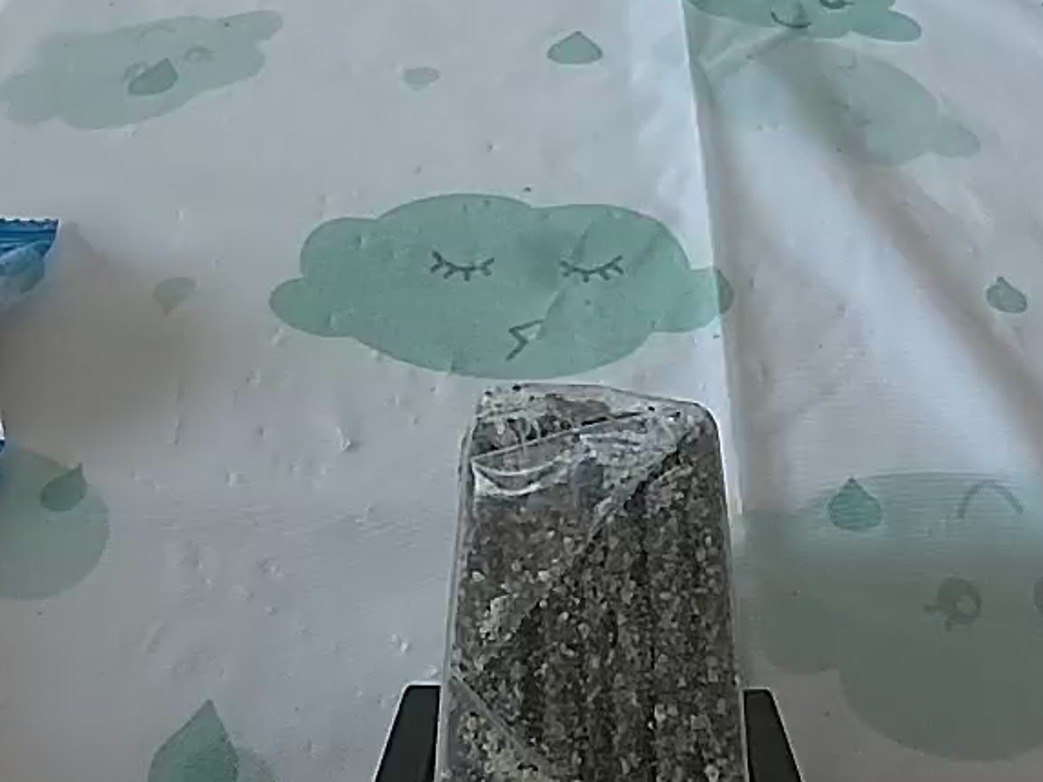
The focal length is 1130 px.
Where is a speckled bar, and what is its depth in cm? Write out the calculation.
Position in the image: (589, 657)
Endpoints: (443, 698), (743, 705)
Size in the image = sqrt((743 - 443)^2 + (705 - 698)^2) = 300 px
Actual size: about 2.6 cm
Depth = focal length * actual size / size in the image = 1130 * 2.6 / 300 = 9.8 cm
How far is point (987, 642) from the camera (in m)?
0.139
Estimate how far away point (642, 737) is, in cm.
9.3
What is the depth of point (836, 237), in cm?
19.0
